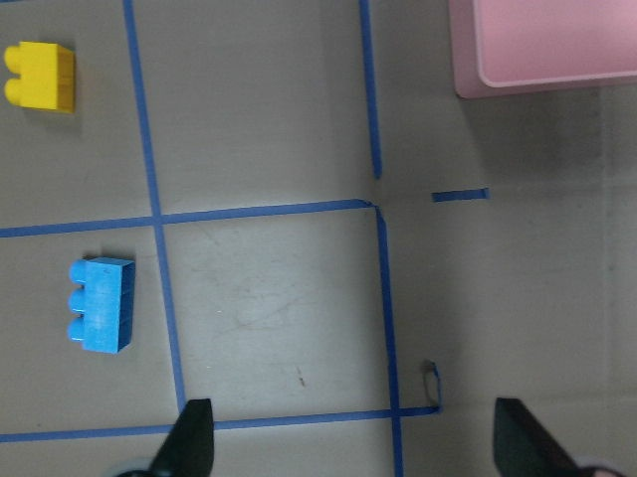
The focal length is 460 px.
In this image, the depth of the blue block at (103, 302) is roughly 47.7 centimetres.
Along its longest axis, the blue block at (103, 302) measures 9.9 centimetres.
